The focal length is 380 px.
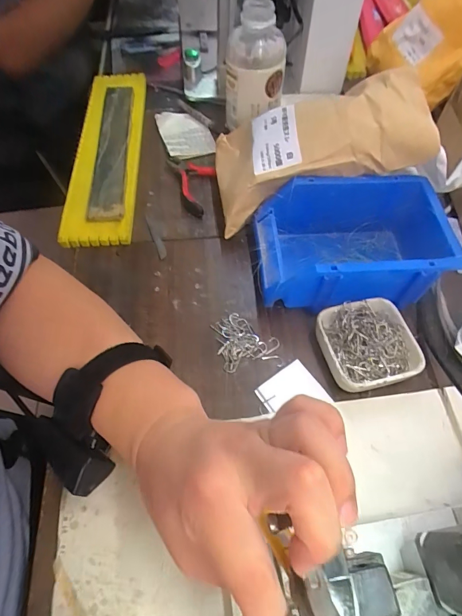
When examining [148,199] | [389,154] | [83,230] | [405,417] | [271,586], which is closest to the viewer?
[271,586]

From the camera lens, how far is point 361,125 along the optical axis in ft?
1.18

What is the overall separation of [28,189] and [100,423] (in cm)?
71.1

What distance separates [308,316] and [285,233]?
0.367 ft

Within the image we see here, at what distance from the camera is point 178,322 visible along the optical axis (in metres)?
0.38

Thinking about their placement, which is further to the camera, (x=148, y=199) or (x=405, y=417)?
(x=148, y=199)

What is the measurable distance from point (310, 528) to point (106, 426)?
0.17 metres

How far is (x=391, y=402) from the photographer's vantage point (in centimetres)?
34.5

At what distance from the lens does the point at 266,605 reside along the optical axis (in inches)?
6.34

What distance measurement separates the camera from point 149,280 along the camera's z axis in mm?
411

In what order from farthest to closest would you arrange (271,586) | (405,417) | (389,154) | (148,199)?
(148,199)
(389,154)
(405,417)
(271,586)

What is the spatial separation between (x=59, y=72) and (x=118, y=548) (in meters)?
0.77

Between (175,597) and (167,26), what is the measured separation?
851mm

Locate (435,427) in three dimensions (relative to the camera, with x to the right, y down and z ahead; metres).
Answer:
(0.183, 0.106, 0.336)

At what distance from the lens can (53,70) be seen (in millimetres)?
691

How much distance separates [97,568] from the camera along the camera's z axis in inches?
11.00

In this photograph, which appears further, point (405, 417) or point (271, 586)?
point (405, 417)

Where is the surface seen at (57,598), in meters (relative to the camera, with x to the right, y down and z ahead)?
(-0.125, 0.208, 0.270)

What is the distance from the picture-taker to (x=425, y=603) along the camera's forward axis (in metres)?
0.23

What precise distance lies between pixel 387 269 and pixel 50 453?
0.31m

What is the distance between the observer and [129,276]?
1.359ft

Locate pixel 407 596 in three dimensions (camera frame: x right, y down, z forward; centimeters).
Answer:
(11.1, 18.2, 23.7)

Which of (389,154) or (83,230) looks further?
(83,230)
